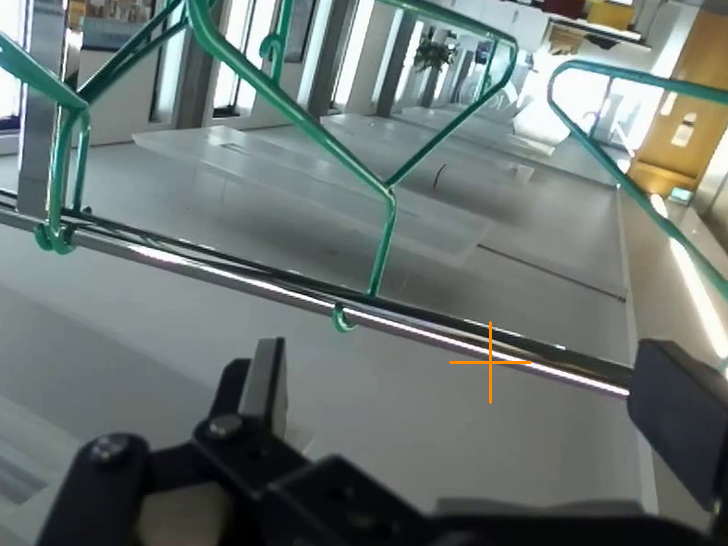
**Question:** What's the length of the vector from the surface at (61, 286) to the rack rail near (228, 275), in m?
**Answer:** 2.79

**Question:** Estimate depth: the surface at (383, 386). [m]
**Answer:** 2.88

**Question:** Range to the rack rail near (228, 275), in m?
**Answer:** 0.46

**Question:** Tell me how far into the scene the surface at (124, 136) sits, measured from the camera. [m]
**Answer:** 5.42

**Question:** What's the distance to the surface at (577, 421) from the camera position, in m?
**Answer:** 3.05

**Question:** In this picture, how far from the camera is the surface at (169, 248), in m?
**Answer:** 0.46

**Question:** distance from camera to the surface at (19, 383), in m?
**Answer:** 1.53

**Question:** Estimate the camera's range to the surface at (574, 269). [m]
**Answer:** 5.33

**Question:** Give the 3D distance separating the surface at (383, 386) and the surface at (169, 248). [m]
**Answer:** 2.49

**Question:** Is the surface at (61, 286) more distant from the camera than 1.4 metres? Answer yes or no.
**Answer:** yes

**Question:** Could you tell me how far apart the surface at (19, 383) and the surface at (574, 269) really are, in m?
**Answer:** 4.61

